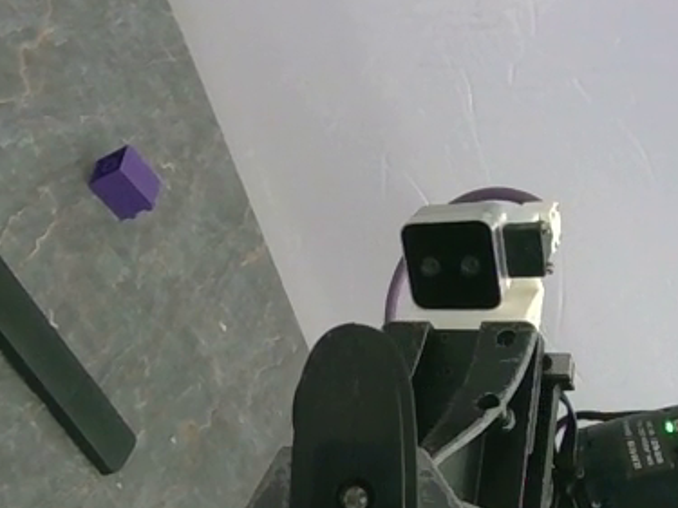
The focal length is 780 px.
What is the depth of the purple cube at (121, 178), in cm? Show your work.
True size: about 5.1 cm
Endpoints: (101, 158), (151, 208)
Size in pixels = sqrt((151 - 101)^2 + (208 - 158)^2) = 71 px
Depth = focal length * true size / size in pixels = 780 * 5.1 / 71 = 56.0 cm
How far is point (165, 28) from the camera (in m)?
0.759
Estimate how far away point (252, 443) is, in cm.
67.5
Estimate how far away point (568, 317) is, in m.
0.787
